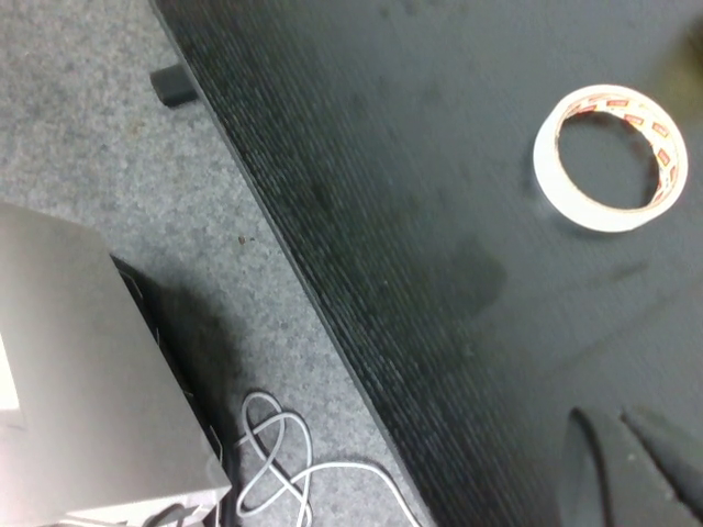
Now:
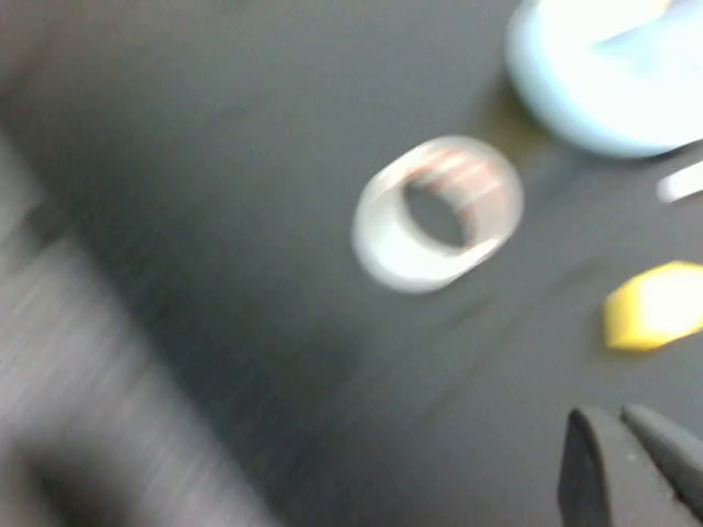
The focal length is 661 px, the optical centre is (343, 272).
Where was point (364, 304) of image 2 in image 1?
[517, 235]
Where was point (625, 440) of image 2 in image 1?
on the gripper
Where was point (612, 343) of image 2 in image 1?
out of view
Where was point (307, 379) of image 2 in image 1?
[440, 298]
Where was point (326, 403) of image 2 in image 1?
[455, 327]
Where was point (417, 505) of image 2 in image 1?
[523, 452]
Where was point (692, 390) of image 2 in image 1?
out of view
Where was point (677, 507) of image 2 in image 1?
on the gripper
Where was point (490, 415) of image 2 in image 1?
[622, 383]
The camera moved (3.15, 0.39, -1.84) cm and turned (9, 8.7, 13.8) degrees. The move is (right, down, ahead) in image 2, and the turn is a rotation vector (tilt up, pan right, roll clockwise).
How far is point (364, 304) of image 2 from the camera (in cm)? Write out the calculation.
In image 1: (517, 235)
Lens distortion: small
Without the rotation = (517, 235) rotated by (-9, -8.7, -13.8) degrees = (413, 310)
Disparity in x = 413 − 364 = 49 px
Pixels from centre = 413 − 343 = 70 px
Depth = (focal length × move right − pixels from centre × move ahead) / disparity = (661 × 3.15 − 70 × (-1.84)) / 49 = (2082.15 − (-128.8)) / 49 = 2210.95 / 49 = 45.1 cm
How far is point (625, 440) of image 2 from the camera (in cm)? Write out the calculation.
In image 1: it moves with the camera, so can't triangulate
Estimated depth ≈ 9.8 cm
